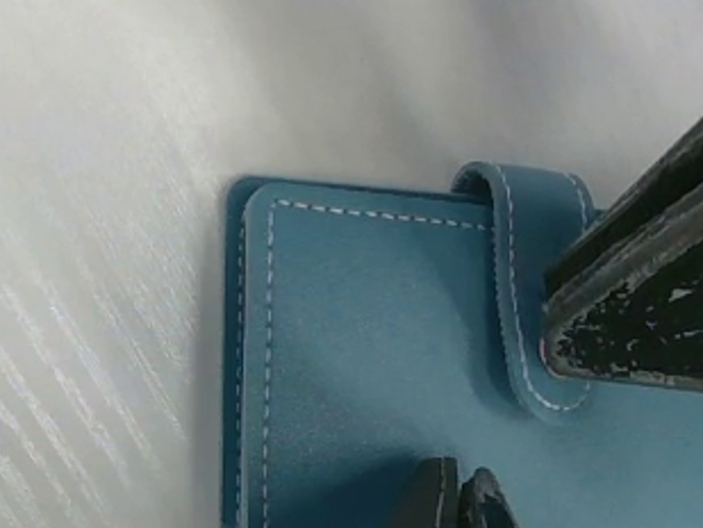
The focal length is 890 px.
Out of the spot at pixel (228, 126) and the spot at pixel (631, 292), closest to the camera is the spot at pixel (631, 292).
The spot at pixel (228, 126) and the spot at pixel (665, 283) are 7.6 cm apart.
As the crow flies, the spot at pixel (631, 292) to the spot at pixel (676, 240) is 1.1 cm.
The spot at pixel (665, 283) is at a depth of 12.2 cm.
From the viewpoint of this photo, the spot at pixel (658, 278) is 12.2 cm away.
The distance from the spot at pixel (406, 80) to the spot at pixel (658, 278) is 6.6 cm.
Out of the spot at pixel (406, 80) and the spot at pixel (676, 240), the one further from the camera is the spot at pixel (406, 80).
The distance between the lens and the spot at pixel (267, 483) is 13.8 cm.
